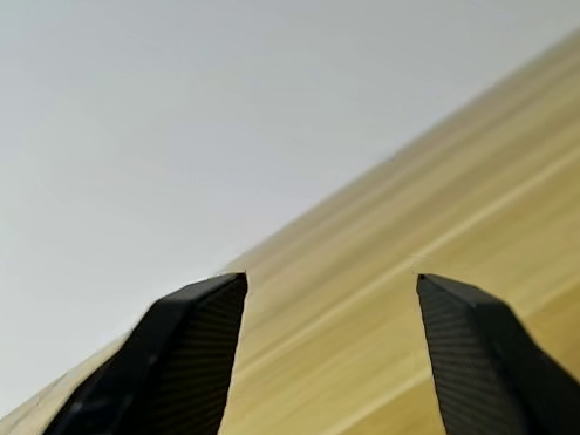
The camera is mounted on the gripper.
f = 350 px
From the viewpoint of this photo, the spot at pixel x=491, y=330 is 61 mm away.
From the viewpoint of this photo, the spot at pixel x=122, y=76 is 507 mm away.
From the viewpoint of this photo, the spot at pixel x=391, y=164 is 542 mm away.
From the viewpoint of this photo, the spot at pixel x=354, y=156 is 545 mm away.
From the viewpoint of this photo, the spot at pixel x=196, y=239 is 568 mm away.
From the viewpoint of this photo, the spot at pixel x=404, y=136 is 539 mm away.
